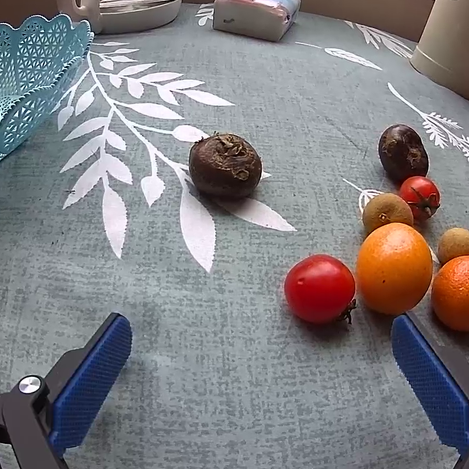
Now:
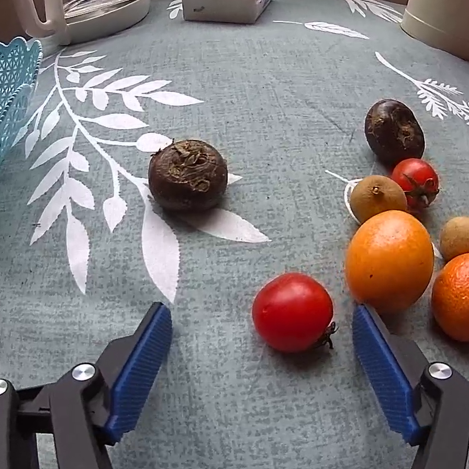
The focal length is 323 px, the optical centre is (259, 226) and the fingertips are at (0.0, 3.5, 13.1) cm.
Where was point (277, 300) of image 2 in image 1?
[309, 275]
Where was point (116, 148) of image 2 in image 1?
[153, 134]
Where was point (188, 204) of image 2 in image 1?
[227, 190]
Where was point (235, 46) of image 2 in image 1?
[263, 60]
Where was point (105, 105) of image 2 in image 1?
[141, 94]
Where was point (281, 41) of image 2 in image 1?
[304, 62]
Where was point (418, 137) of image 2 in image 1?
[423, 160]
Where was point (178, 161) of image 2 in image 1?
[222, 150]
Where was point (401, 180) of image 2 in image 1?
[409, 193]
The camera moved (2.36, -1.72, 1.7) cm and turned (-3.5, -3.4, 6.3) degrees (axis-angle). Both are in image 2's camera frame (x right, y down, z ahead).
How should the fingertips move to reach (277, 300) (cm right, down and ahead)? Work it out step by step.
Match in image 1: (309, 275)
Lens distortion: small
Without the rotation = (309, 275) rotated by (3.5, 3.4, -6.3) degrees = (332, 249)
Shift in x = 332 − 277 = 55 px
Pixels from centre = 332 − 259 = 73 px
Depth = (focal length × move right − pixels from centre × move ahead) ÷ shift = (323 × 2.36 − 73 × 1.7) ÷ 55 = (762.28 − 124.1) ÷ 55 = 638.18 ÷ 55 = 11.6 cm
Right of the camera = (x − centre x) × depth ÷ focal length = (277 − 259) × 11.6 ÷ 323 = 0.6 cm
Down from the camera = (y − centre y) × depth ÷ focal length = (300 − 226) × 11.6 ÷ 323 = 2.7 cm
Offset = (right, down, depth) − fingertips = (0.6, 2.7, 11.6) − (0.0, 3.5, 13.1) = (0.6, -0.8, -1.5) cm
Would closing now pinch that exact spot? maybe
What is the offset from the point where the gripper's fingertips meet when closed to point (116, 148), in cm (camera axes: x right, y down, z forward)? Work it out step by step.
Match in image 1: (153, 134)
Lens distortion: too large to triangulate
Depth by eye ≈ 18.5 cm
Right of the camera ≈ -9.0 cm
Down from the camera ≈ -4.9 cm
Offset = (right, down, depth) − fingertips = (-9.0, -4.9, 18.5) − (0.0, 3.5, 13.1) = (-9.0, -8.4, 5.4) cm
Would closing now pinch that exact spot? no
